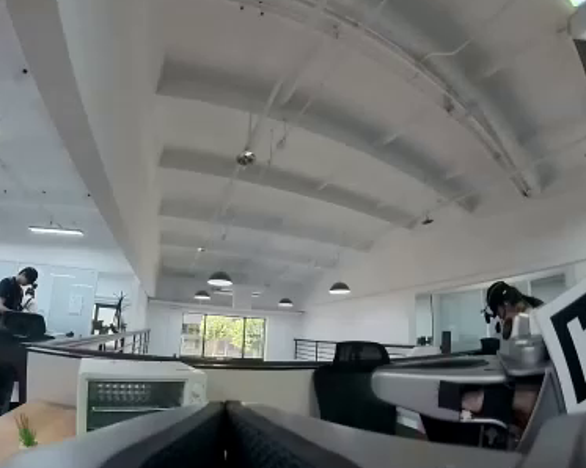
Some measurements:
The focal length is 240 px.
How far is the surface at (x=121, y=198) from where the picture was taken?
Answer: 1.74 metres
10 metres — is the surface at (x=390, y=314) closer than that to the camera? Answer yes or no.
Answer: yes
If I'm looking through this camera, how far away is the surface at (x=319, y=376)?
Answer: 1.18 metres
